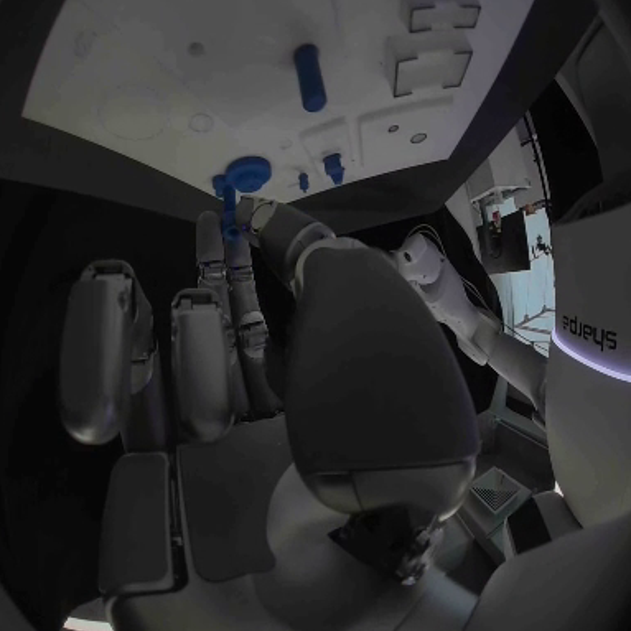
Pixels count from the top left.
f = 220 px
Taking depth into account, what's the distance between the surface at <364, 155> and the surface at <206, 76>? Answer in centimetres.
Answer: 23.2 cm.
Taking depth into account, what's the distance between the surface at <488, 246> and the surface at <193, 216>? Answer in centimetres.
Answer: 203.9 cm.
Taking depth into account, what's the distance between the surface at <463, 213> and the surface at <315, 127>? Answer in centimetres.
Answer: 168.8 cm.
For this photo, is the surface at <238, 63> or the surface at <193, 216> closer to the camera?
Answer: The surface at <238, 63>.
